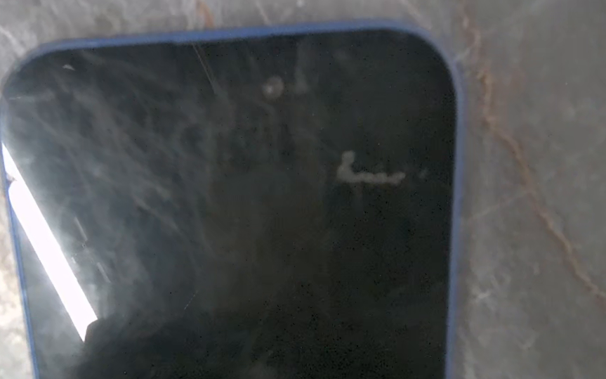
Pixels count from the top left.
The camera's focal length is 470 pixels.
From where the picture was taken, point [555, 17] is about 3.5 inches away.
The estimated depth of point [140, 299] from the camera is 3.0 inches.
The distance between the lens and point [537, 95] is 3.6 inches.
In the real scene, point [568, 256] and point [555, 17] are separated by 1.5 inches, point to point.
